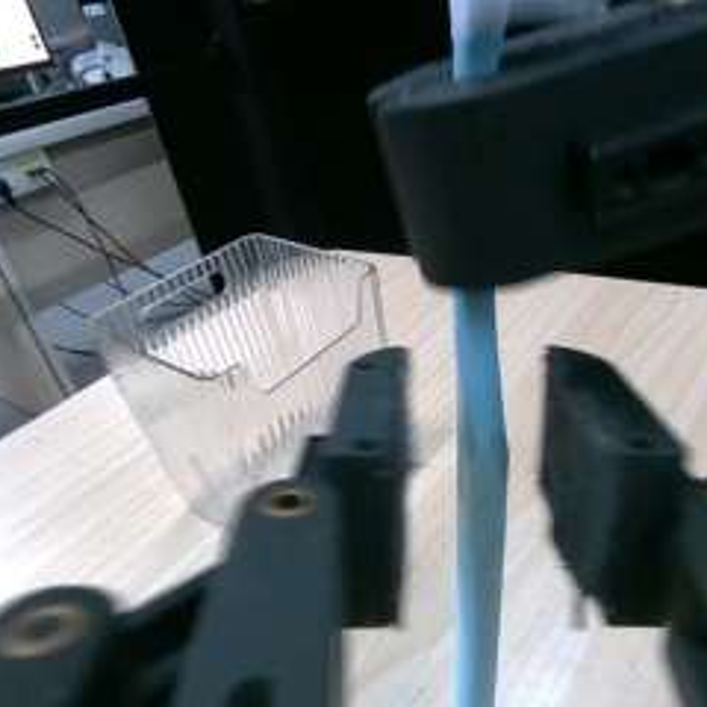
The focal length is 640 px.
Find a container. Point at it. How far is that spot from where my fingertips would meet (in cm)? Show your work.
Where the fingertips would meet: at (478, 396), depth ~ 11.4 cm
Container: at (231, 346), depth ~ 34.9 cm
Ahead = object depth - fingertip depth = 34.9 - 11.4 = 23.5 cm
Right of the fingertips ~ -11.5 cm
Down from the fingertips ~ -1.2 cm
Distance = sqrt(ahead**2 + right**2 + down**2) = sqrt(23.5**2 + (-11.5)**2 + (-1.2)**2) = 26.2 cm
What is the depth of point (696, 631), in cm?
6.6
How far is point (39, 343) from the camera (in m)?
1.470
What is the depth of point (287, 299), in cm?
35.2
